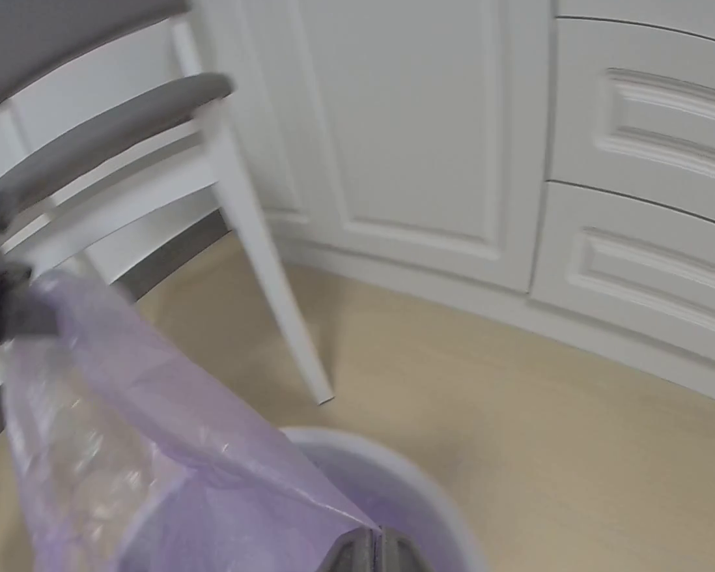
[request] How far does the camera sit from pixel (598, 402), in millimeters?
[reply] 394 mm
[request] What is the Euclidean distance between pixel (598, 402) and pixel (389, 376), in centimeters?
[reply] 32 cm
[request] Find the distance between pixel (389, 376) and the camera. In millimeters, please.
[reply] 517 mm
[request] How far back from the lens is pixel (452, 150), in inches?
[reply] 17 in
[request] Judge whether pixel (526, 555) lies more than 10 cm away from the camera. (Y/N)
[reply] Y
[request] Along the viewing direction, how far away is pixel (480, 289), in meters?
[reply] 0.55 m
